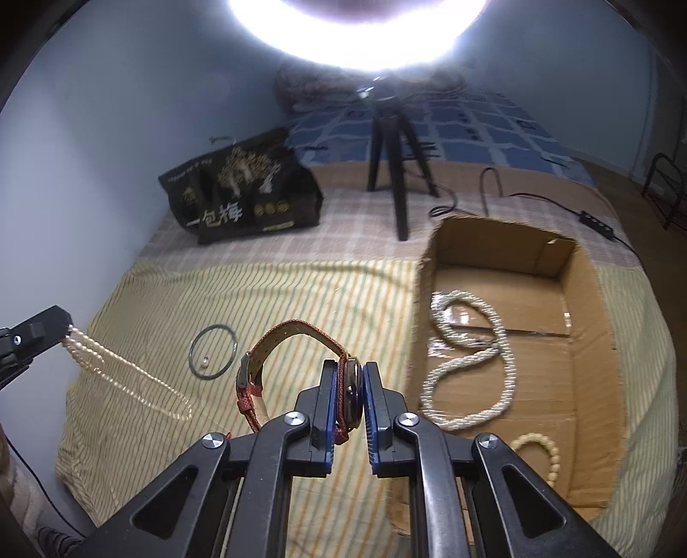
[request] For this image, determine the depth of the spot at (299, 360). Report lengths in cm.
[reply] 25.2 cm
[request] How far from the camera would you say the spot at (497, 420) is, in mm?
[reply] 175 mm
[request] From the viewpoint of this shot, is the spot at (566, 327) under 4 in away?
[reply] no
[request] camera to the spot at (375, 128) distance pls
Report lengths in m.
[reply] 0.290 m
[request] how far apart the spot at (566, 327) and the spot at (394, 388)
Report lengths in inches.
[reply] 7.6 in
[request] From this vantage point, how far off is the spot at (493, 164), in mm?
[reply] 428 mm
